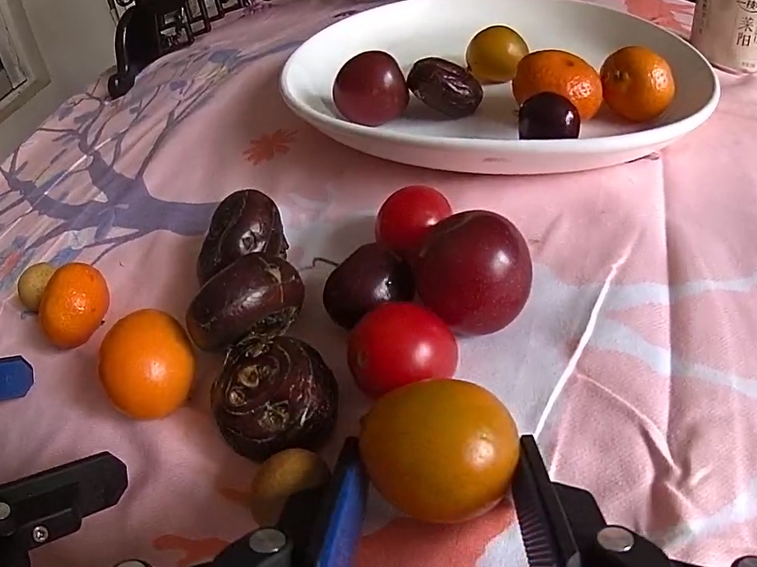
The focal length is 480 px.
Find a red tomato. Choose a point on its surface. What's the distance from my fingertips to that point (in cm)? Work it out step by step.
Where the fingertips would meet: pixel (447, 461), depth ~ 12.9 cm
Red tomato: pixel (401, 349), depth ~ 12.8 cm
Ahead = object depth - fingertip depth = 12.8 - 12.9 = -0.1 cm
Right of the fingertips ~ -1.2 cm
Down from the fingertips ~ -3.1 cm
Straight-line distance = sqrt(ahead**2 + right**2 + down**2) = sqrt((-0.1)**2 + (-1.2)**2 + (-3.1)**2) = 3.3 cm
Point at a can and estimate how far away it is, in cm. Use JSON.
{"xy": [734, 17], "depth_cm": 26.2}
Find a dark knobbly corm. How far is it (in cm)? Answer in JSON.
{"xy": [275, 398], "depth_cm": 12.6}
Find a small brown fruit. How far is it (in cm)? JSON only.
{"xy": [288, 473], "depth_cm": 11.3}
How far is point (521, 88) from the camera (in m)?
0.209
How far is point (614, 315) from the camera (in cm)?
15.7
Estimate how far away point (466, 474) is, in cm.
10.1
